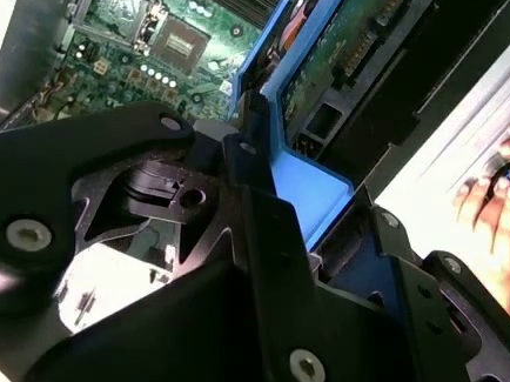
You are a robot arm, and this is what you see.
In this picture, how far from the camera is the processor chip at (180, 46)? Approx. 425 millimetres
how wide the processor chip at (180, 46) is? Approx. 41 millimetres
